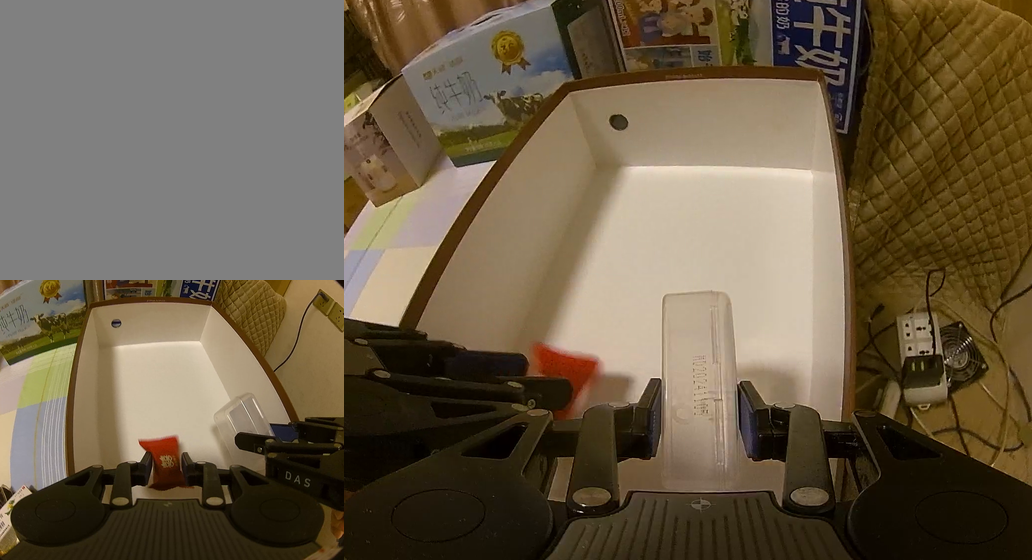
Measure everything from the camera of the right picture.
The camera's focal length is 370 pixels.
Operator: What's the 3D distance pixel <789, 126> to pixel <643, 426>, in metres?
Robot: 0.307 metres
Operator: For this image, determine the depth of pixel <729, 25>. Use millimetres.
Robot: 324 millimetres
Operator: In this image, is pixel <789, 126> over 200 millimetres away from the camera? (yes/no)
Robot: Yes
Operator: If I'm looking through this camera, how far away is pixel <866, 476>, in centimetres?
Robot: 6.5 centimetres
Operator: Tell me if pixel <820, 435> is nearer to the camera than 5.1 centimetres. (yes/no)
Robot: No
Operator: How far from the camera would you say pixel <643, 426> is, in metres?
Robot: 0.098 metres
